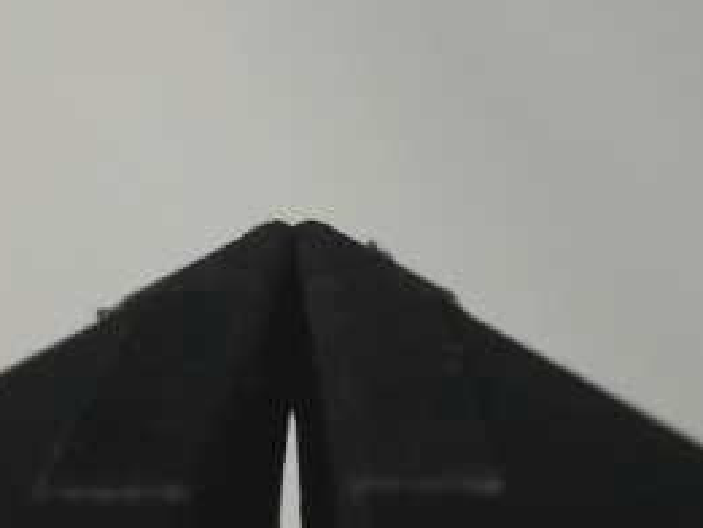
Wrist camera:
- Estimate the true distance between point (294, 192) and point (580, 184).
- Approximately 61 mm
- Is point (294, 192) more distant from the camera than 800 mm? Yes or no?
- No
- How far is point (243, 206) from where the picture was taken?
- Approximately 374 mm
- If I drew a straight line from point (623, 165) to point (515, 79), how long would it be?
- Approximately 35 mm
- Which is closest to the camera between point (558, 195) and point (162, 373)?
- Point (162, 373)
